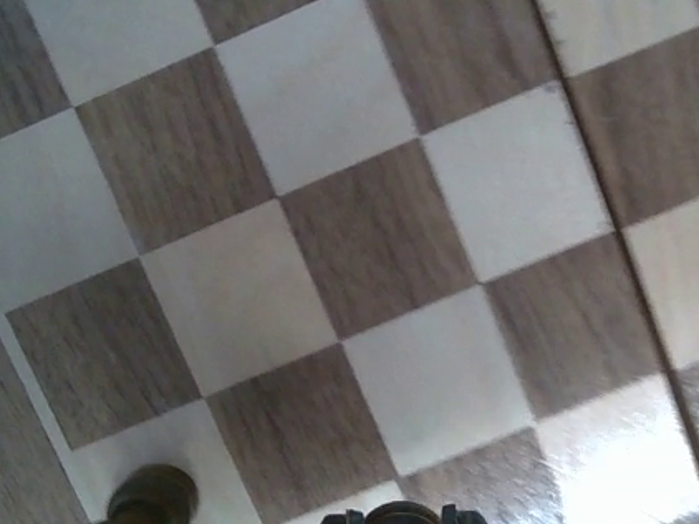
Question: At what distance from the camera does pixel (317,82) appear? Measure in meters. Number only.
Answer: 0.127

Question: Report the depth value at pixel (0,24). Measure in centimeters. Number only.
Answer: 13.1

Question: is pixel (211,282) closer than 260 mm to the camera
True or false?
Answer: True

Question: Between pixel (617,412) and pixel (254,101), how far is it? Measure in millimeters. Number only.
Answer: 94

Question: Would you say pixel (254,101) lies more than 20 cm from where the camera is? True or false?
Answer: False

